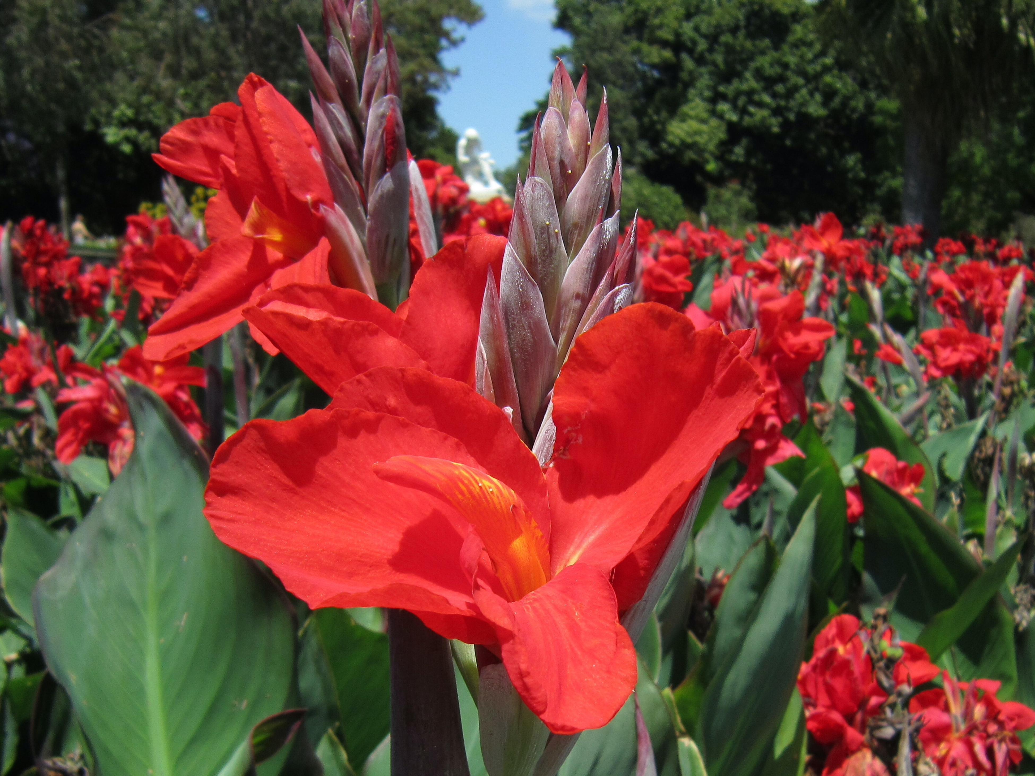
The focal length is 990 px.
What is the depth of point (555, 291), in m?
0.25
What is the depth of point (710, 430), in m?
0.23
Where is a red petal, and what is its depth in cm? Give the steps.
Location: (340, 511)
Edges: (217, 451), (470, 579)
Apparent span = sqrt((470 - 217)^2 + (579 - 451)^2) = 284 px
Real span ≈ 6.4 cm
Distance from the camera = focal length * real span / apparent span = 990 * 6.4 / 284 = 22.3 cm
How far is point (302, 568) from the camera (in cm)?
22.0
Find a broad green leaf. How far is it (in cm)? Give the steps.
Location: (931, 581)
Edges: (859, 474), (1012, 691)
Apparent span = sqrt((1012 - 859)^2 + (691 - 474)^2) = 266 px
Real span ≈ 19.7 cm
Distance from the camera = focal length * real span / apparent span = 990 * 19.7 / 266 = 73.3 cm
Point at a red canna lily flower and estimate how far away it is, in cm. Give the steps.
Location: (495, 502)
Edges: (221, 539), (735, 436)
Apparent span = sqrt((735 - 221)^2 + (539 - 436)^2) = 524 px
Real span ≈ 12.0 cm
Distance from the camera = focal length * real span / apparent span = 990 * 12.0 / 524 = 22.7 cm
